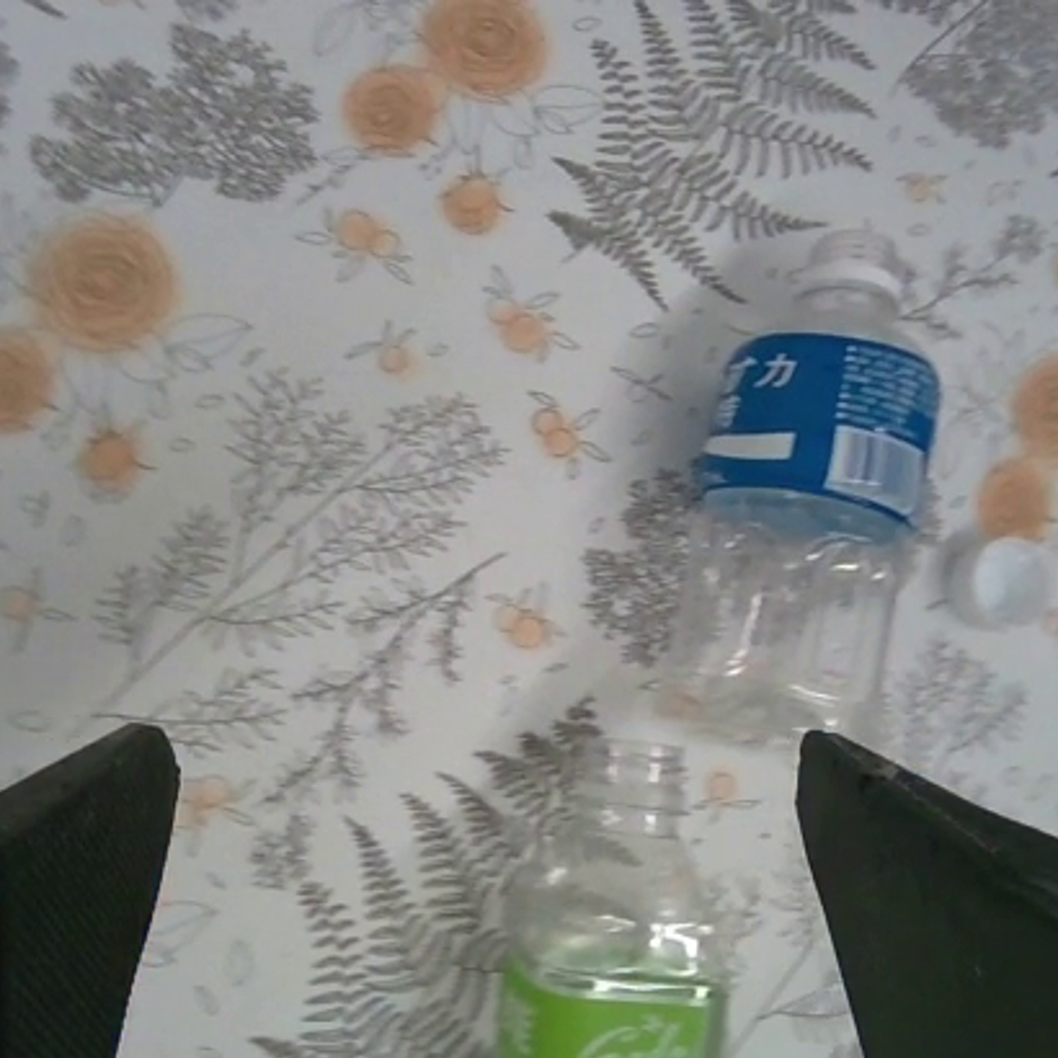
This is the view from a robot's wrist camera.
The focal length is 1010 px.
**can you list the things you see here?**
two plastic bottles, a white cap, a patterned cloth, dark gripper fingers

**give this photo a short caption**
empty plastic bottles on a floral cloth

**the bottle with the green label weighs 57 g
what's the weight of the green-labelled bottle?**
57 g

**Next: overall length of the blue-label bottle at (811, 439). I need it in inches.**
6.3 in

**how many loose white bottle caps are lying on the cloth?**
there's one loose white cap.

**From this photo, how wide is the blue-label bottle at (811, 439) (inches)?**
2.5 in

